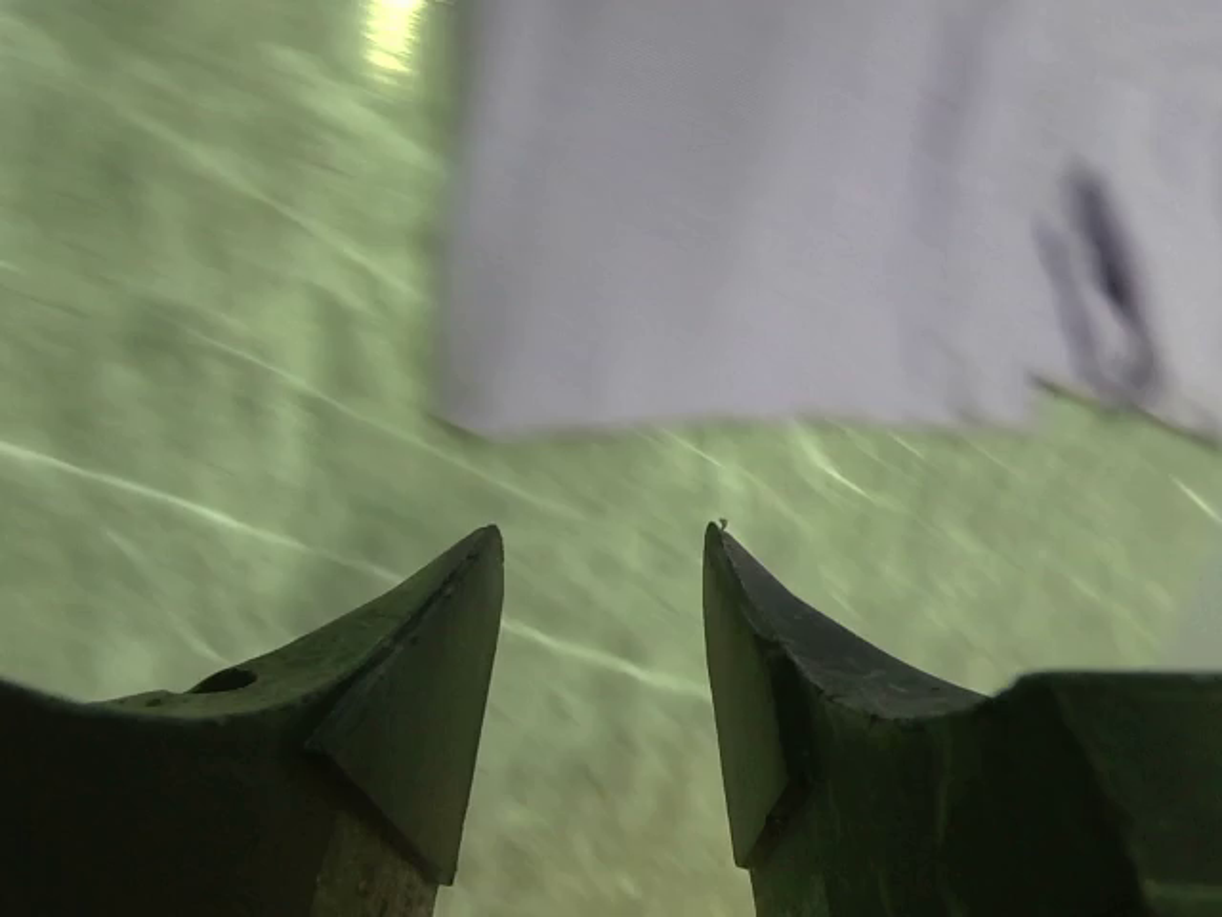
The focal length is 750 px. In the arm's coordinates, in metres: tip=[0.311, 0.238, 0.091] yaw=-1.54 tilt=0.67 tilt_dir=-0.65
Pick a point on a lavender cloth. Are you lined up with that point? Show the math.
Lavender cloth: at (770, 209)
Spot straight below the gripper: (481, 421)
Error right in the image: about 0.099 m
Error up in the image: about 0.057 m
Image right, in the arm's axes = (cos(yaw), sin(yaw)) = (cos(-1.54), sin(-1.54)) = (0.031, -1.000)
Image up, in the arm's axes = (-sin(yaw), cos(yaw)) = (1.000, 0.031)
Move = error right * image right + error up * image up = 0.099 * (0.031, -1.000) + 0.057 * (1.000, 0.031) = (0.060, -0.097) m
New position = tip + move = (0.311, 0.238) + (0.060, -0.097) = (0.371, 0.141) m
Length of the move = sqrt(0.060^2 + (-0.097)^2) = 0.114 m
Lined up (within 0.02 m)? 0.114 >= 0.02, so no
